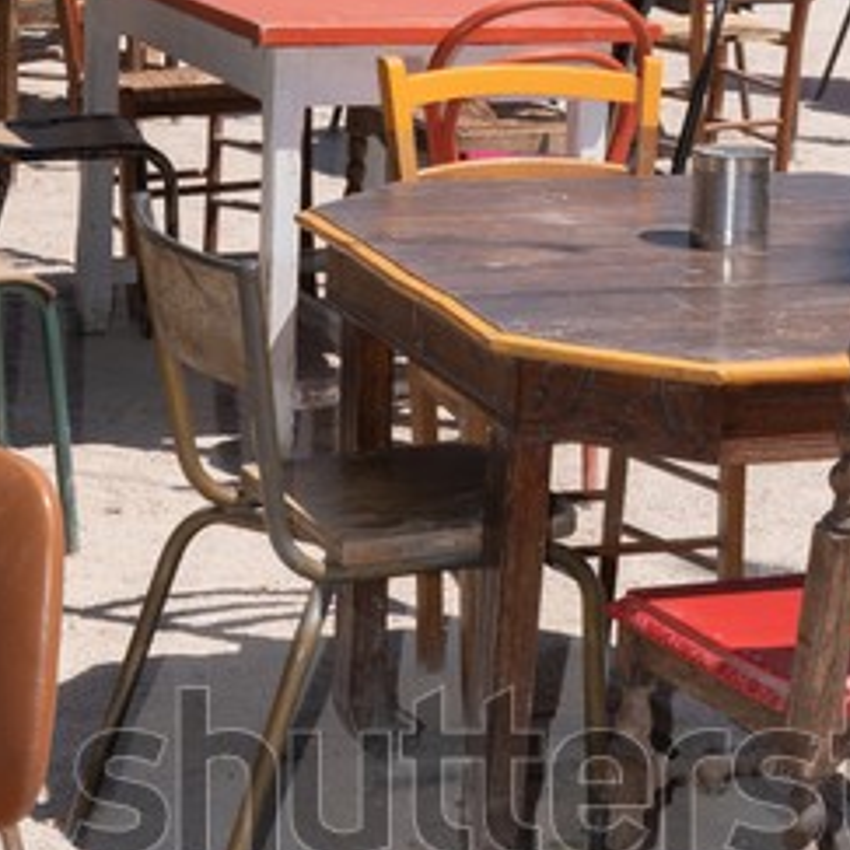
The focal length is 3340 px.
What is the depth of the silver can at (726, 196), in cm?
478.9
